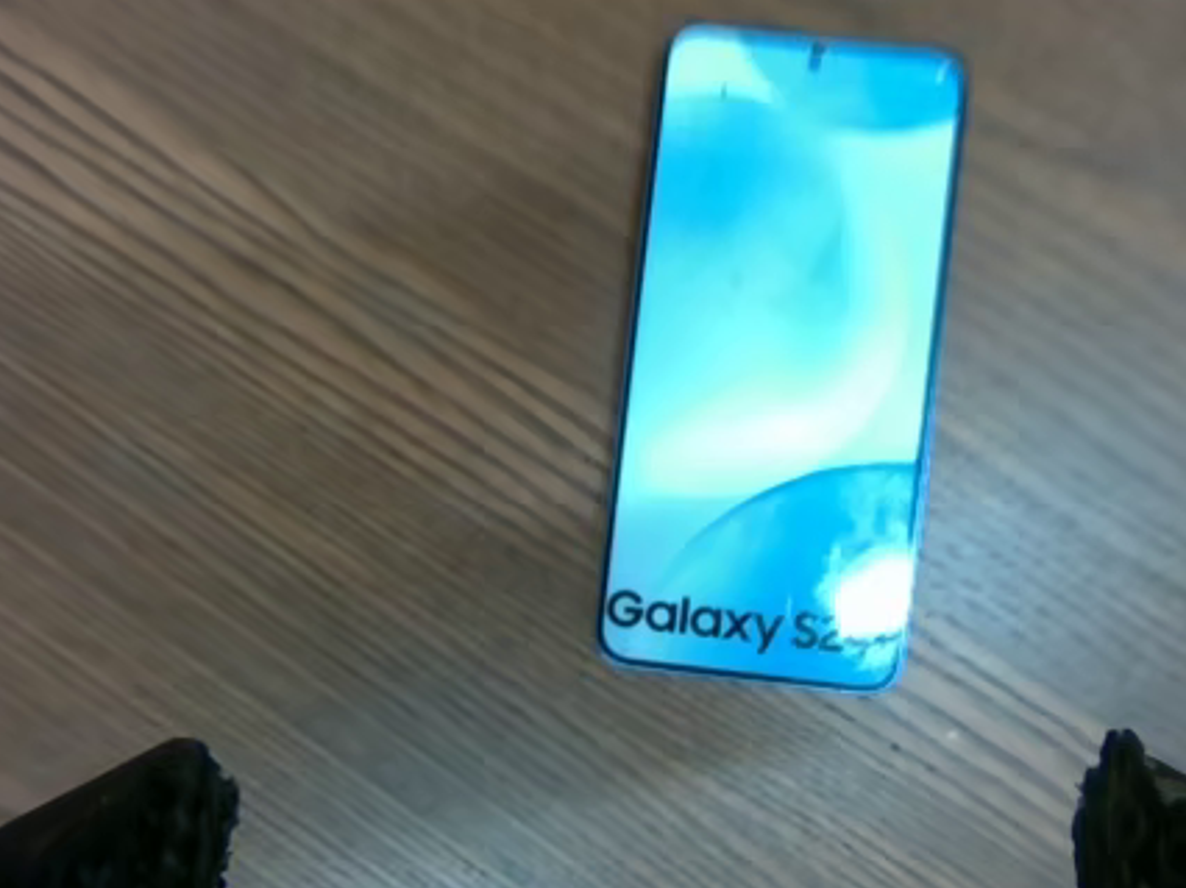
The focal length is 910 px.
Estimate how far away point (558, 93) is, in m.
0.231
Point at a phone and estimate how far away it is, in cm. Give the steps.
Pixel: (769, 460)
Edges: (748, 678), (818, 36)
Size in the image = √((818 - 748)² + (678 - 36)²) = 646 px
Physical size ≈ 15.8 cm
Depth = focal length × physical size / size in the image = 910 × 15.8 / 646 = 22.3 cm
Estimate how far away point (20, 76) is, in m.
0.232
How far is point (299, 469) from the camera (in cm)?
23.2
